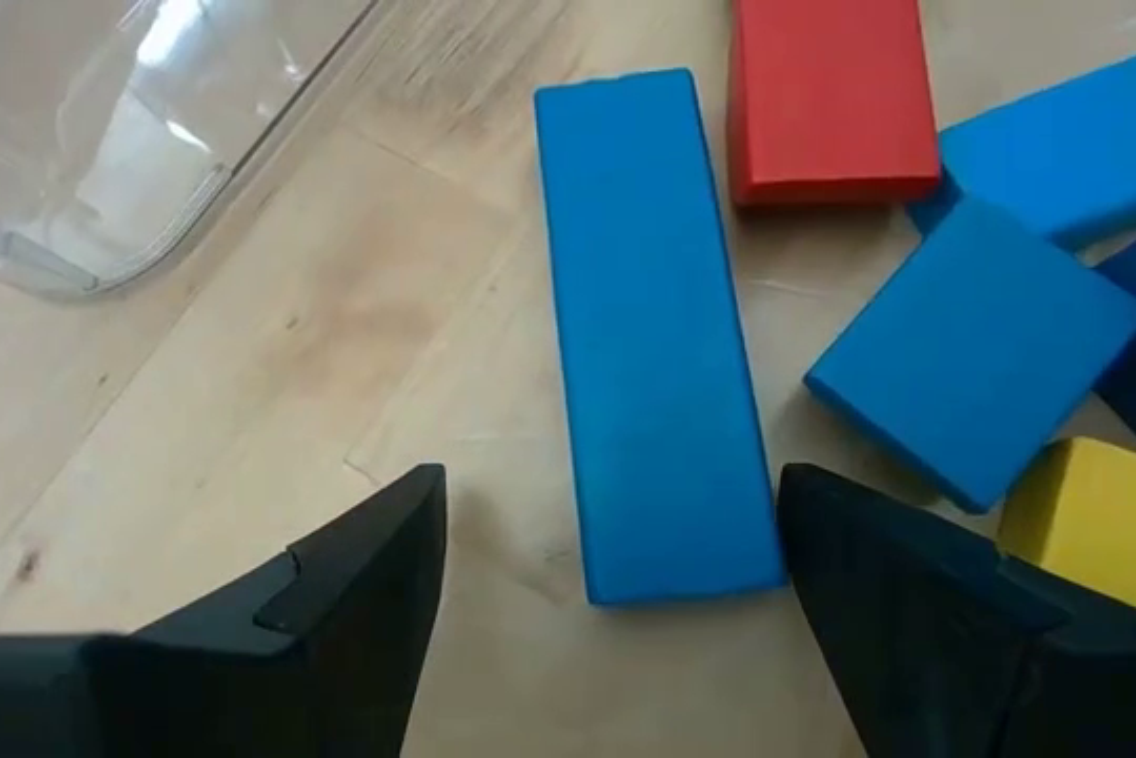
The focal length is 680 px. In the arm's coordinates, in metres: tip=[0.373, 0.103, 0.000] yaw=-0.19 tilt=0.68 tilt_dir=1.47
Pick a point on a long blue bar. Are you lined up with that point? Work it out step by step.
Long blue bar: pixel (648, 316)
Going straight down, the gripper lands at: (607, 504)
Error right in the image ≈ 0.007 m
Error up in the image ≈ 0.028 m
Image right, in the arm's axes = (cos(yaw), sin(yaw)) = (cos(-0.19), sin(-0.19)) = (0.982, -0.189)
Image up, in the arm's axes = (-sin(yaw), cos(yaw)) = (0.189, 0.982)
Move = error right × image right + error up × image up = 0.007 × (0.982, -0.189) + 0.028 × (0.189, 0.982) = (0.012, 0.026) m
Target = tip + move = (0.373, 0.103) + (0.012, 0.026) = (0.385, 0.129) m
Length of the move = √(0.012² + 0.026²) = 0.029 m
Lined up (within 0.02 m)? 0.029 ≥ 0.02, so no
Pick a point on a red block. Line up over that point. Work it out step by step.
Red block: pixel (823, 95)
Going straight down, the gripper lands at: (607, 504)
Error right in the image ≈ 0.038 m
Error up in the image ≈ 0.064 m
Image right, in the arm's axes = (cos(yaw), sin(yaw)) = (cos(-0.19), sin(-0.19)) = (0.982, -0.189)
Image up, in the arm's axes = (-sin(yaw), cos(yaw)) = (0.189, 0.982)
Move = error right × image right + error up × image up = 0.038 × (0.982, -0.189) + 0.064 × (0.189, 0.982) = (0.049, 0.056) m
Target = tip + move = (0.373, 0.103) + (0.049, 0.056) = (0.422, 0.159) m
Length of the move = √(0.049² + 0.056²) = 0.074 m
Lined up already (within 0.02 m)? 0.074 ≥ 0.02, so no
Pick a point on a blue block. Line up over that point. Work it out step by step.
Blue block: pixel (968, 346)
Going straight down, the gripper lands at: (607, 504)
Error right in the image ≈ 0.051 m
Error up in the image ≈ 0.019 m
Image right, in the arm's axes = (cos(yaw), sin(yaw)) = (cos(-0.19), sin(-0.19)) = (0.982, -0.189)
Image up, in the arm's axes = (-sin(yaw), cos(yaw)) = (0.189, 0.982)
Move = error right × image right + error up × image up = 0.051 × (0.982, -0.189) + 0.019 × (0.189, 0.982) = (0.054, 0.009) m
Target = tip + move = (0.373, 0.103) + (0.054, 0.009) = (0.427, 0.112) m
Length of the move = √(0.054² + 0.009²) = 0.055 m
Lined up already (within 0.02 m)? 0.055 ≥ 0.02, so no
